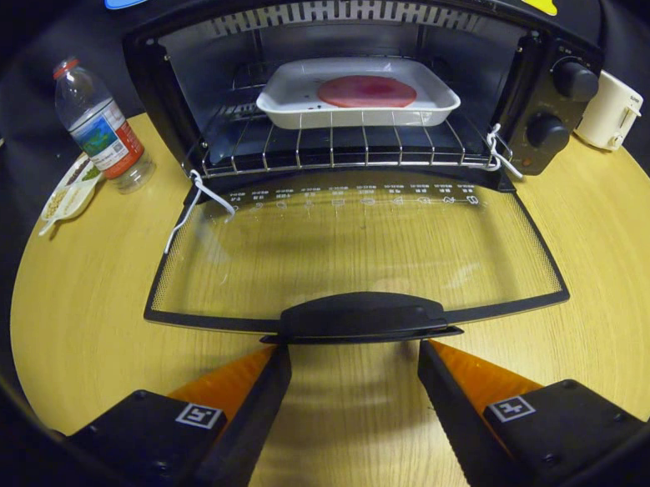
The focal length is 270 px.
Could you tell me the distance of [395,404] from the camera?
135mm

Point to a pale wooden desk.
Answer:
(88, 303)

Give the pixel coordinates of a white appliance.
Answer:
(609, 112)

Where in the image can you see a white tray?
[279,107]

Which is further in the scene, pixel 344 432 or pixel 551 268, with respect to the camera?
pixel 551 268

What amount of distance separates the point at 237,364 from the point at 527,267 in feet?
0.723

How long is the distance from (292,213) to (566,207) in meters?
0.286

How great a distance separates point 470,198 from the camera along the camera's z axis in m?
0.215

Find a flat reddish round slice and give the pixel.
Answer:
(366, 92)

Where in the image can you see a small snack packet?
(71, 195)

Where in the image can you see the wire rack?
(346, 147)

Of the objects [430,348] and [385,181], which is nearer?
[430,348]

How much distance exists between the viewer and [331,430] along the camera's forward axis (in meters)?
0.127

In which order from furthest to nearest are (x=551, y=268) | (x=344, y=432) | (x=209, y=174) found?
(x=209, y=174)
(x=551, y=268)
(x=344, y=432)

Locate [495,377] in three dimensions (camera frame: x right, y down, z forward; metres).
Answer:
(0.073, 0.071, 0.087)

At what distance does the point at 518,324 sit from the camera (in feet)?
0.481

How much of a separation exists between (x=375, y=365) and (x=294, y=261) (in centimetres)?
10.3

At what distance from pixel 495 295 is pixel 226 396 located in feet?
0.601

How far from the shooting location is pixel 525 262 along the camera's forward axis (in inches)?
6.84

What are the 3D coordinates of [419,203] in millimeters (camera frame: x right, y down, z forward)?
(80, -40, 218)

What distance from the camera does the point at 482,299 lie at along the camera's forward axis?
163mm

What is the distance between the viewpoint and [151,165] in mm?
284

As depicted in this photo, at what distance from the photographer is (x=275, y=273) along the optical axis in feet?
0.644
